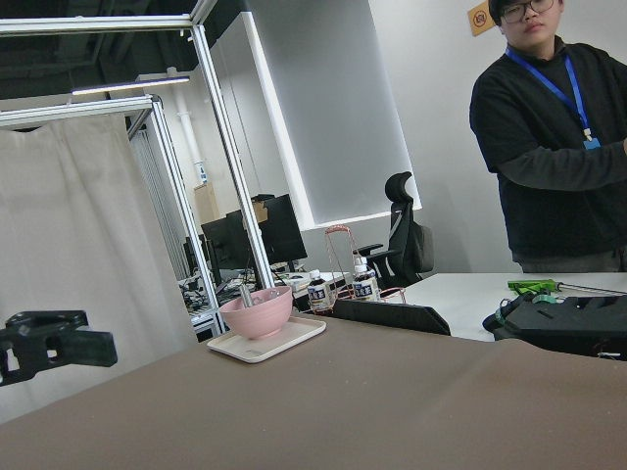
- the spot at pixel column 536, row 191 camera distance (m): 1.35
- estimated 3D distance, the spot at pixel column 42, row 22 to the spot at pixel column 174, row 21 (m): 0.34
- sensor-to-spot at pixel column 165, row 255 distance (m): 1.85
- the spot at pixel column 139, row 200 camera distance (m): 1.82
- the spot at pixel column 161, row 439 depth (m): 0.74
- the spot at pixel column 42, row 22 distance to camera (m): 1.16
